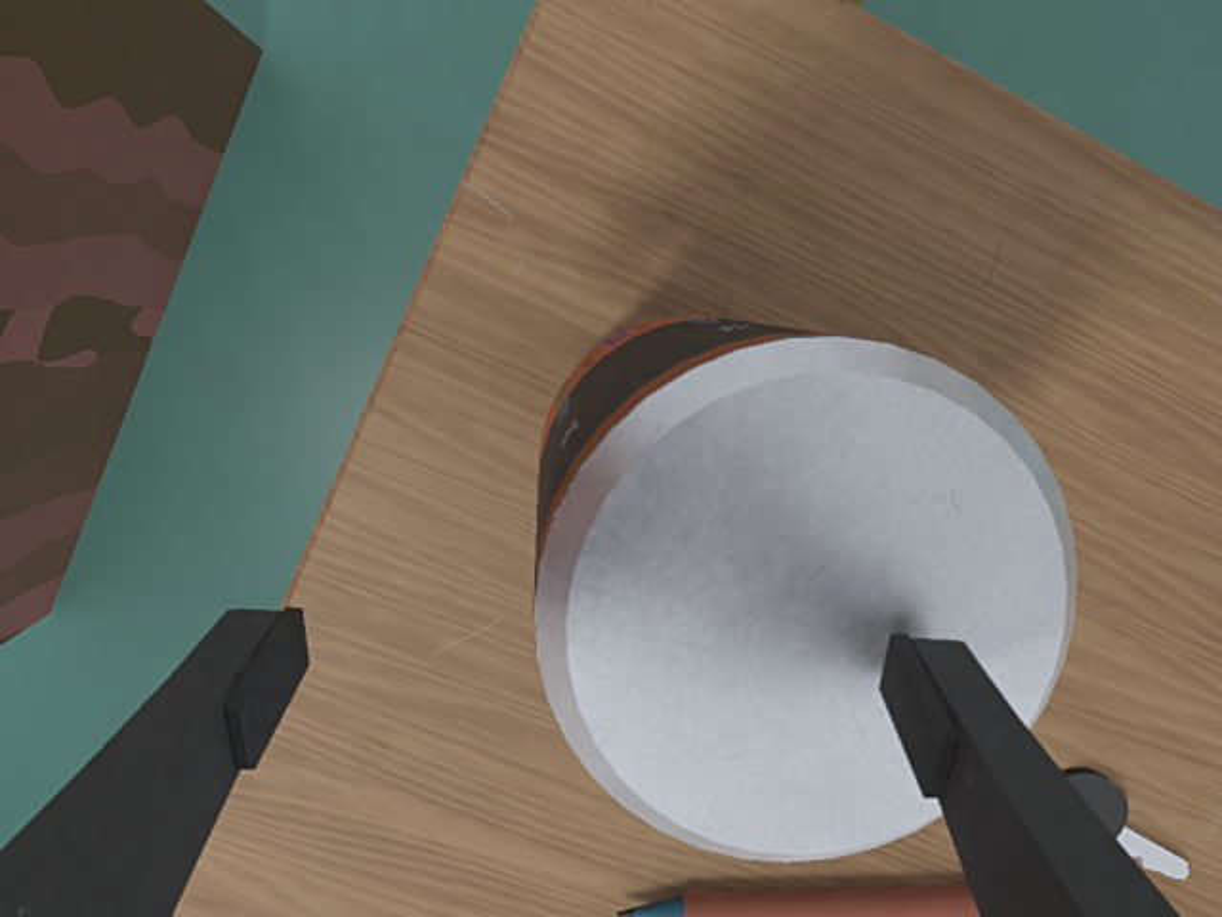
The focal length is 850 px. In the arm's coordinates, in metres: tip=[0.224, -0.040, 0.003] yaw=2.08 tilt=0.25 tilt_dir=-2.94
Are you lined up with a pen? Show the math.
Pen: at (816, 902)
Where the gripper would land: (594, 632)
Gap right in the picture ≈ 0.072 m
Gap up in the picture ≈ -0.119 m
Picture right, in the arm's axes = (cos(yaw), sin(yaw)) = (cos(2.08), sin(2.08)) = (-0.487, 0.873)
Picture up, in the arm's axes = (-sin(yaw), cos(yaw)) = (-0.873, -0.487)
Move = gap right × picture right + gap up × picture up = 0.072 × (-0.487, 0.873) + (-0.119) × (-0.873, -0.487) = (0.069, 0.121) m
Goal = tip + move = (0.224, -0.040) + (0.069, 0.121) = (0.293, 0.081) m
Length of the move = √(0.069² + 0.121²) = 0.139 m
Lined up (within 0.02 m)? 0.139 ≥ 0.02, so no
